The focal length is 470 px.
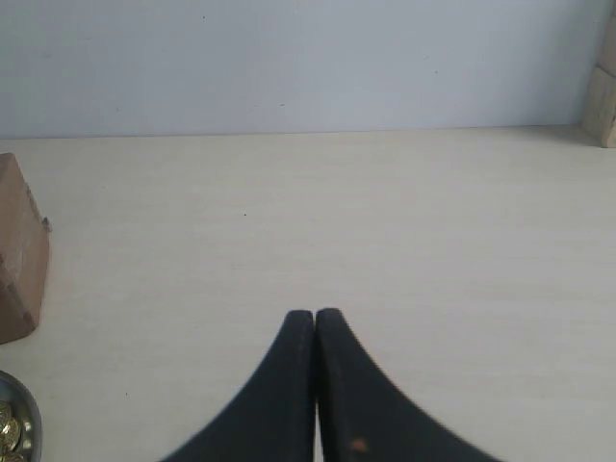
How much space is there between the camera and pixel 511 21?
57.8cm

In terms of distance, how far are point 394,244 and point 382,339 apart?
0.386 ft

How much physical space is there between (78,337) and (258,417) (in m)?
0.352

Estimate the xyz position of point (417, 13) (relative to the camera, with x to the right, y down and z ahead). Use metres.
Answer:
(0.134, -0.241, 0.581)

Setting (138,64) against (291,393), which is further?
(138,64)

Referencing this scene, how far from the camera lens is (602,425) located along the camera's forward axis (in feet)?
0.953

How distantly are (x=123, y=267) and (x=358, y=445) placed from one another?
42.1 centimetres

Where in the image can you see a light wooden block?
(603, 91)

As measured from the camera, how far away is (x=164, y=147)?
0.663m

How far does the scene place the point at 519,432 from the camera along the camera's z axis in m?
0.290

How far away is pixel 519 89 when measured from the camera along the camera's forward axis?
0.625 meters

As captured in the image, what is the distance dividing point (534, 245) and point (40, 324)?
431 mm

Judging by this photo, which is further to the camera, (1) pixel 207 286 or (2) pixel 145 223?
(2) pixel 145 223

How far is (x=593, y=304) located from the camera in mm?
375

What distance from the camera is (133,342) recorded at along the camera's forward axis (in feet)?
1.205

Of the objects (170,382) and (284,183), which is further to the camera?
(284,183)

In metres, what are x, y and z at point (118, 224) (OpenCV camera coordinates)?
(-0.198, 0.013, 0.504)

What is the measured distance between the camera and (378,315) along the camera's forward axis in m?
0.374
